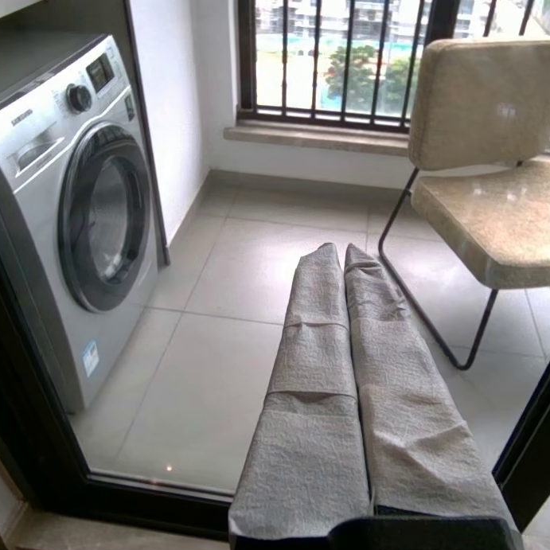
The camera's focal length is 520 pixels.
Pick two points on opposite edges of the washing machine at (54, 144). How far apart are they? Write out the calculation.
True span ≈ 82.3 cm
Opposite edges: (8, 31), (131, 332)
Span in pixels = √((131 - 8)² + (332 - 31)²) = 325 px
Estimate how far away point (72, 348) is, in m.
1.22
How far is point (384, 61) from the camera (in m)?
1.97
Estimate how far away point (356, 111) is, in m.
2.12
